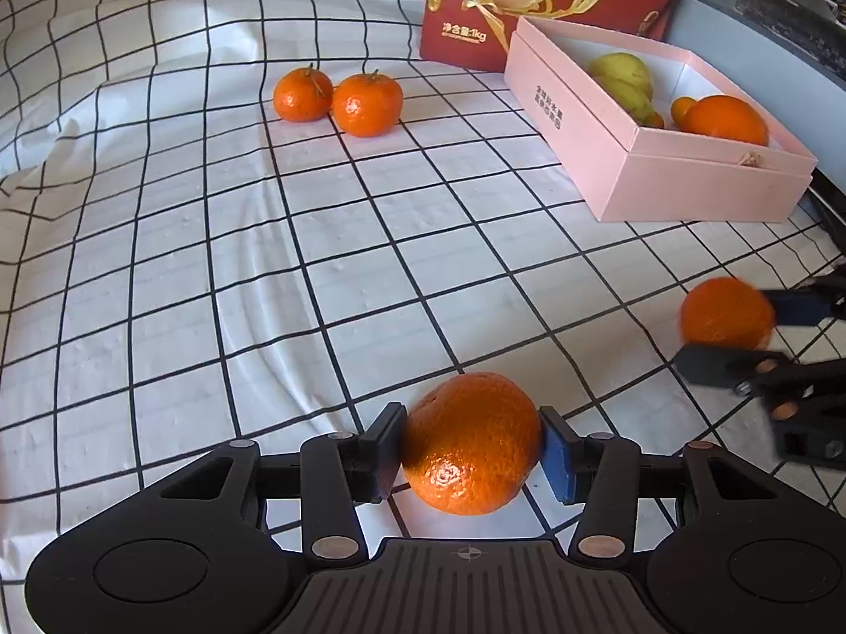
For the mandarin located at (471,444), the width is 3.9 centimeters.
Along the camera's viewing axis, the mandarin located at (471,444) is 11.9 centimeters out.
